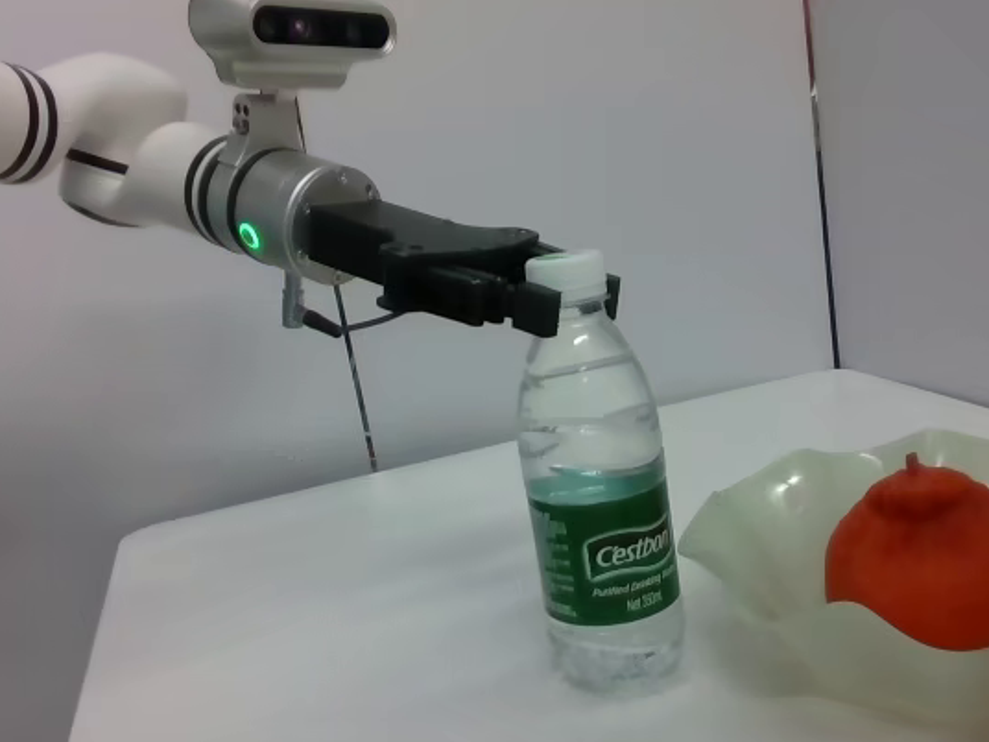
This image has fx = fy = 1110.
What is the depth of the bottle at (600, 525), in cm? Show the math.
Actual size: about 18.8 cm
Opposite edges: (566, 254), (621, 690)
Apparent size = sqrt((621 - 566)^2 + (690 - 254)^2) = 439 px
Depth = focal length * actual size / apparent size = 1110 * 18.8 / 439 = 47.5 cm
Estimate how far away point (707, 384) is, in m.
0.943
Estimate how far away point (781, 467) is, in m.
0.558
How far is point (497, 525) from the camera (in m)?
0.711
